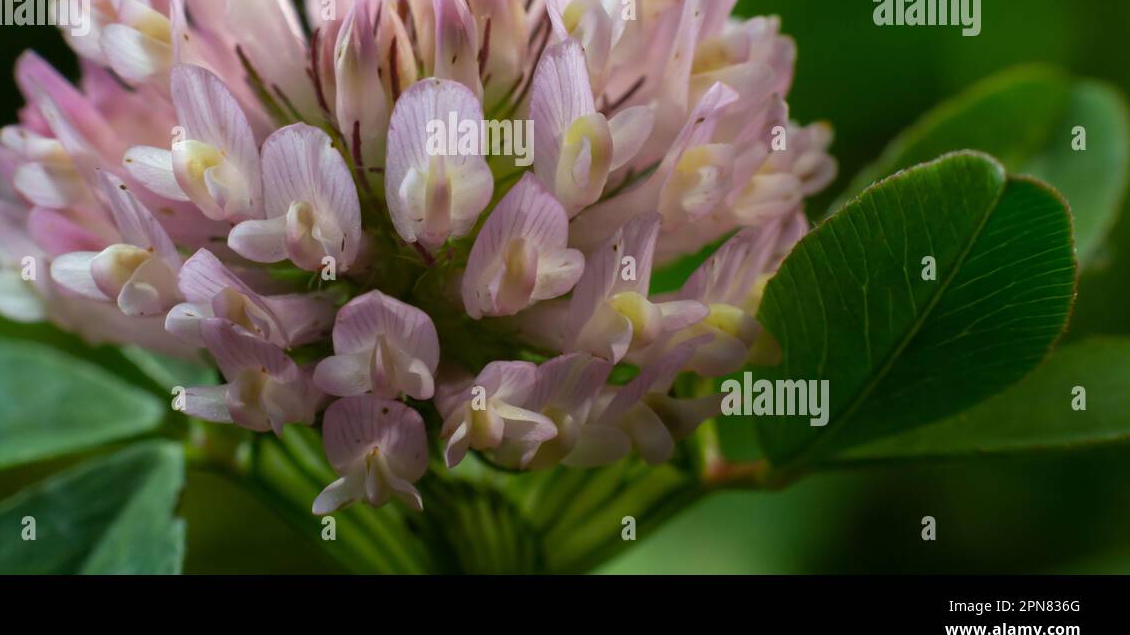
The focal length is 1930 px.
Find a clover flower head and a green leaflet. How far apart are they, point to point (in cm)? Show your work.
Clover flower head: pixel (414, 144), depth ≈ 5.4 cm
Green leaflet: pixel (910, 314), depth ≈ 5.6 cm
Difference across the image ≈ 1.5 cm
Depth difference = 5.6 - 5.4 = 0.2 cm
Total distance = sqrt(difference across the image^2 + depth difference^2) = sqrt(1.5^2 + 0.2^2) = 1.5 cm
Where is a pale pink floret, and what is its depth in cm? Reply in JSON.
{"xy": [578, 130], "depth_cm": 5.4}
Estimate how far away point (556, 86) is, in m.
0.054
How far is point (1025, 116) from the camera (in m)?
0.074
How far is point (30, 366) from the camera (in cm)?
7.2
